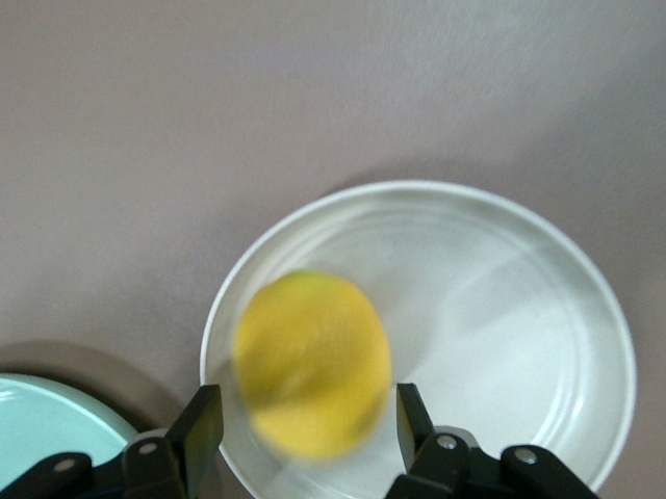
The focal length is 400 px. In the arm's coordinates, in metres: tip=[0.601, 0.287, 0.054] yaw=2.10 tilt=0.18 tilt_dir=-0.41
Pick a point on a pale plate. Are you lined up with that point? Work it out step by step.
Pale plate: at (505, 324)
Spot straight below the gripper: (318, 370)
Error right in the picture ~ 0.087 m
Error up in the picture ~ 0.016 m
Picture right, in the arm's axes = (cos(yaw), sin(yaw)) = (cos(2.10), sin(2.10)) = (-0.505, 0.863)
Picture up, in the arm's axes = (-sin(yaw), cos(yaw)) = (-0.863, -0.505)
Move = error right * picture right + error up * picture up = 0.087 * (-0.505, 0.863) + 0.016 * (-0.863, -0.505) = (-0.058, 0.067) m
Goal = tip + move = (0.601, 0.287) + (-0.058, 0.067) = (0.543, 0.354) m
Length of the move = sqrt((-0.058)**2 + 0.067**2) = 0.089 m
Lined up (within 0.02 m)? 0.089 >= 0.02, so no
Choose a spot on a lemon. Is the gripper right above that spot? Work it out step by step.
Lemon: at (310, 343)
Spot straight below the gripper: (318, 370)
Error right in the picture ~ -0.004 m
Error up in the picture ~ 0.011 m
Picture right, in the arm's axes = (cos(yaw), sin(yaw)) = (cos(2.10), sin(2.10)) = (-0.505, 0.863)
Picture up, in the arm's axes = (-sin(yaw), cos(yaw)) = (-0.863, -0.505)
Move = error right * picture right + error up * picture up = -0.004 * (-0.505, 0.863) + 0.011 * (-0.863, -0.505) = (-0.007, -0.009) m
Goal = tip + move = (0.601, 0.287) + (-0.007, -0.009) = (0.594, 0.278) m
Length of the move = sqrt((-0.007)**2 + (-0.009)**2) = 0.011 m
Lined up (within 0.02 m)? 0.011 < 0.02, so yes
